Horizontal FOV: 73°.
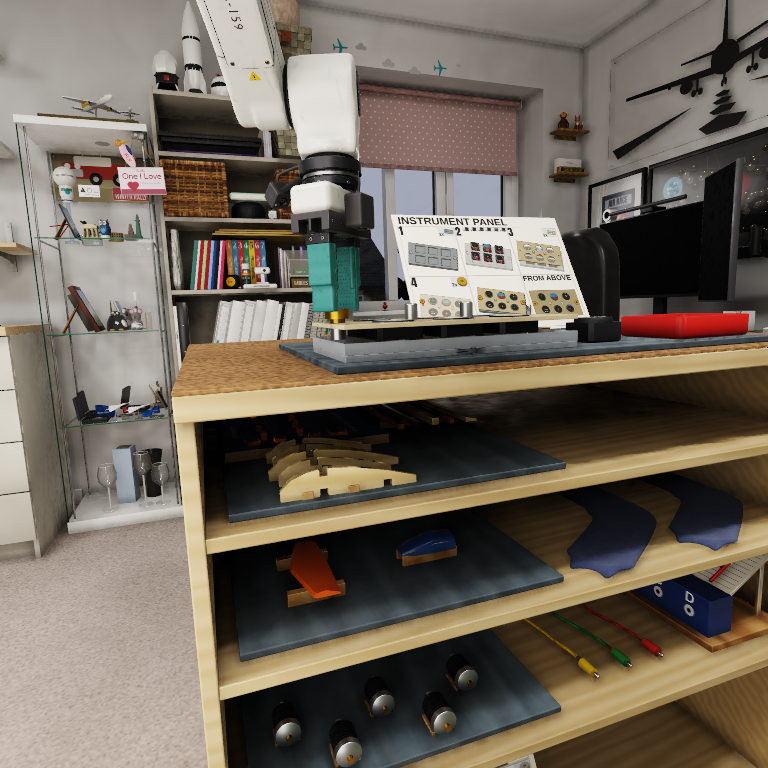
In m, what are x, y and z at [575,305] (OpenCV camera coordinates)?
(0.434, -0.178, 1.163)

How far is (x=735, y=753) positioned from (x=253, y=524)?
105.4 centimetres

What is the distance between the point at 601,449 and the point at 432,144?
275.6cm

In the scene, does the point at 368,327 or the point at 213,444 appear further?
the point at 213,444

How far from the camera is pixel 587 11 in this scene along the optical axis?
2.660 meters

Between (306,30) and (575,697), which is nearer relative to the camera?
(575,697)

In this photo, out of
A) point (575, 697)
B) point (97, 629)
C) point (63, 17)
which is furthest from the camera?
point (63, 17)

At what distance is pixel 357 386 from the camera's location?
48.6 centimetres

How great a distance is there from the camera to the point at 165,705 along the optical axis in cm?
117.6

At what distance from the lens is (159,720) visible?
1133mm

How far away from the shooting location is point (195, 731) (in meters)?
1.100

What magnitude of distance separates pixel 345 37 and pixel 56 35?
1.296 metres

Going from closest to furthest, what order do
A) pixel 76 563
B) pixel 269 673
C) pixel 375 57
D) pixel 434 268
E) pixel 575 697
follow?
1. pixel 269 673
2. pixel 575 697
3. pixel 434 268
4. pixel 76 563
5. pixel 375 57

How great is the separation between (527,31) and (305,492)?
10.533 ft

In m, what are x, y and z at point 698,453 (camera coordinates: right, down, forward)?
(0.414, 0.092, 0.677)

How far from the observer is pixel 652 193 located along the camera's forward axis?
2.665 m

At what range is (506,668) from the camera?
0.755 metres

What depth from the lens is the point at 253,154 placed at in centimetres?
225.2

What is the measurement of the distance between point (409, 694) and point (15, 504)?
1776 millimetres

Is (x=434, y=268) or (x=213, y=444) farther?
(x=434, y=268)

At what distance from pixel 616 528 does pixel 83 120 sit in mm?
2250

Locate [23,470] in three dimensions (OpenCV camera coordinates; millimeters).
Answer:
(-1294, 311, 1845)

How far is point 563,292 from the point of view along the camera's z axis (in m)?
1.169
